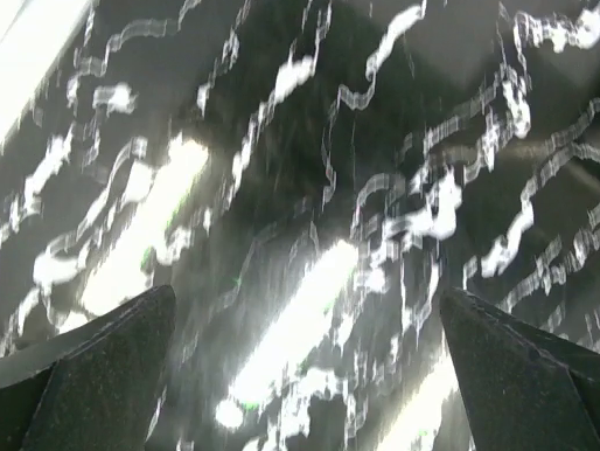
Of the spot at <573, 332> and the spot at <95, 8>, nearest the camera position is the spot at <95, 8>.
Seen from the camera, the spot at <69, 361> lies at a depth of 3.3 inches.
Looking through the camera, the spot at <557, 248> is about 12.0 inches away.
The z-distance from the camera to the spot at <507, 430> is 3.8 inches.
Comparing the spot at <137, 355> and the spot at <241, 166>, the smaller distance from the camera belongs to the spot at <137, 355>.
